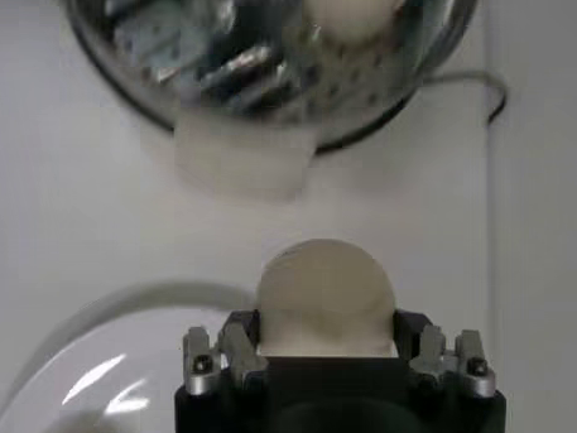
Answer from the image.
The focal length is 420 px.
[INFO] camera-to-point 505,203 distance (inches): 19.8
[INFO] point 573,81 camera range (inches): 21.6
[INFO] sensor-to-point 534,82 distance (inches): 21.2
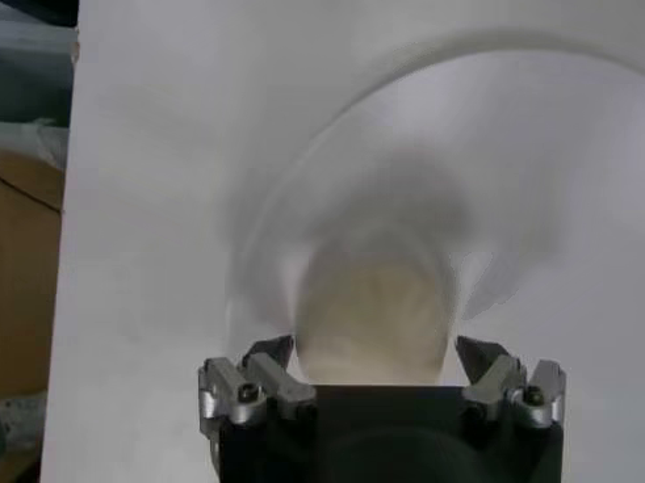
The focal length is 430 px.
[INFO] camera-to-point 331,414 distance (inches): 6.0
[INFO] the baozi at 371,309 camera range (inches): 9.4
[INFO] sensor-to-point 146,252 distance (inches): 9.8
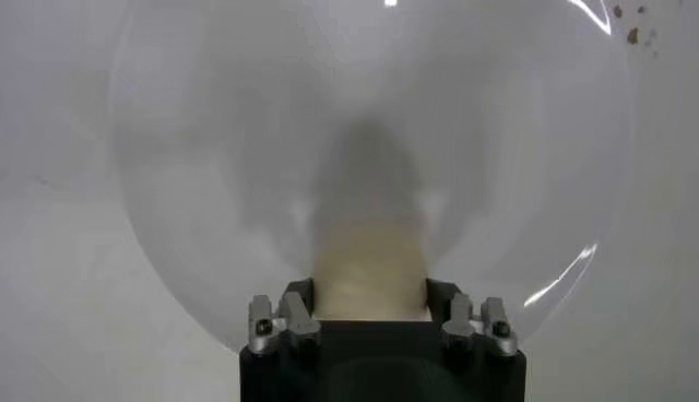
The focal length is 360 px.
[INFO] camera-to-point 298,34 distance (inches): 8.6
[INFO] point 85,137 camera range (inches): 8.6
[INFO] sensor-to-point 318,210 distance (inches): 9.1
